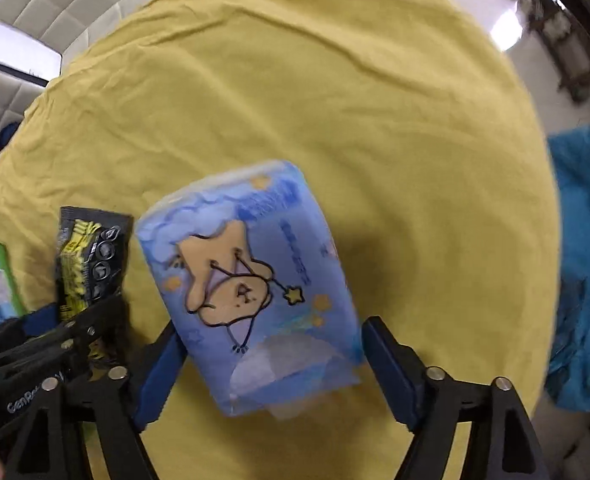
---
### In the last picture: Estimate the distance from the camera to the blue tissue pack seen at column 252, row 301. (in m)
0.093 m.

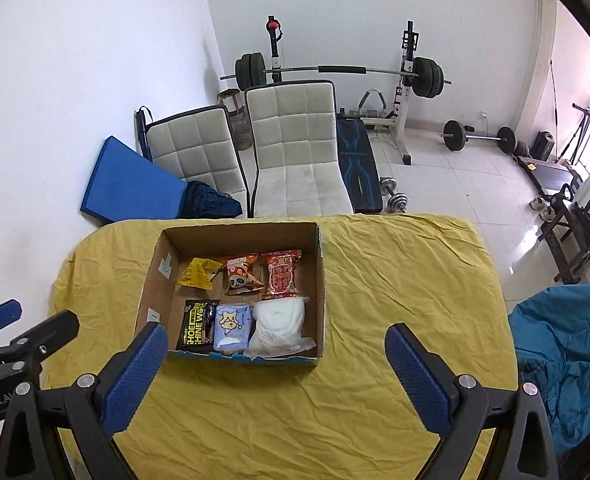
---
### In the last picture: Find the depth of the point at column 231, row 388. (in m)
0.435 m from the camera.

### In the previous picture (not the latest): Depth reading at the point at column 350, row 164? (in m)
0.115 m or so.

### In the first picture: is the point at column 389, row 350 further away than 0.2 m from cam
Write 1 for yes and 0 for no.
0

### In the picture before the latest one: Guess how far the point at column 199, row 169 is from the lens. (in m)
Looks like 0.122 m.

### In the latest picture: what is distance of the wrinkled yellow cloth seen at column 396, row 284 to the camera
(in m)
It's about 0.544 m away.

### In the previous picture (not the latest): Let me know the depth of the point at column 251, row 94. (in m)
It's about 0.114 m away.

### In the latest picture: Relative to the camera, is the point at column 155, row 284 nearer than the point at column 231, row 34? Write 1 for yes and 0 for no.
1

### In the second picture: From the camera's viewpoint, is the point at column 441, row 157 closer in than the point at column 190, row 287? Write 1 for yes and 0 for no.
0

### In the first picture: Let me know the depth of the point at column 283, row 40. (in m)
Close to 0.108 m.

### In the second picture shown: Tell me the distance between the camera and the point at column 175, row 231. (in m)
It's roughly 0.529 m from the lens.

